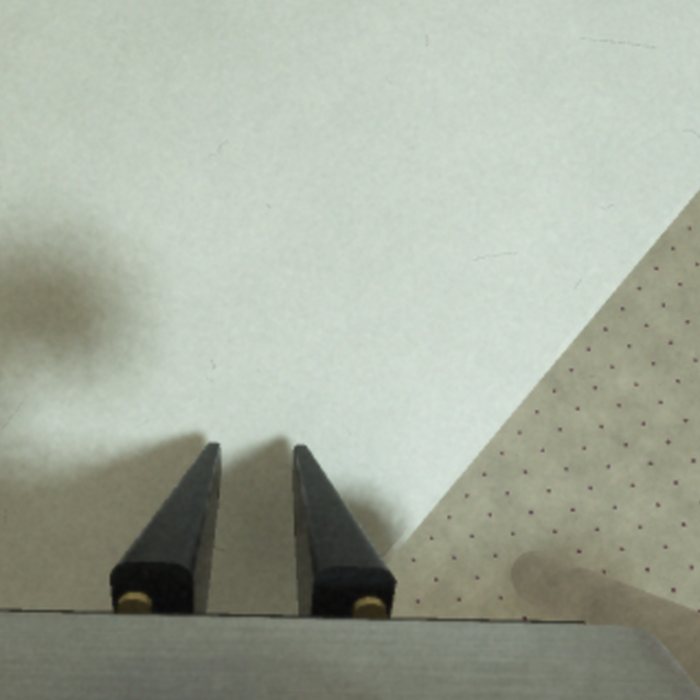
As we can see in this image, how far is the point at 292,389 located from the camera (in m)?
0.153

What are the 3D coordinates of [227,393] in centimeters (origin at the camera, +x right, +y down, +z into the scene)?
(-3.6, 1.3, 15.2)

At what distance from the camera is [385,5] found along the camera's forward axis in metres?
0.180

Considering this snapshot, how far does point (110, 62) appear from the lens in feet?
0.570

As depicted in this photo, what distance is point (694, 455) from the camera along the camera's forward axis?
3.506 ft

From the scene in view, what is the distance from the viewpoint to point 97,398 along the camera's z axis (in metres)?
0.150

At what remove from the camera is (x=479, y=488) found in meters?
1.040

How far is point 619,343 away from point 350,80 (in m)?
1.053

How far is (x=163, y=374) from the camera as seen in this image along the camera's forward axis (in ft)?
0.501

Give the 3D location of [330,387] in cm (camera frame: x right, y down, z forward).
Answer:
(-0.7, 1.1, 15.4)

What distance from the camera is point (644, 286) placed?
3.719 ft

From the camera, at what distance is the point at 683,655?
1.765 ft

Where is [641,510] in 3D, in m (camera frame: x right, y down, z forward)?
(0.495, 0.286, 1.044)
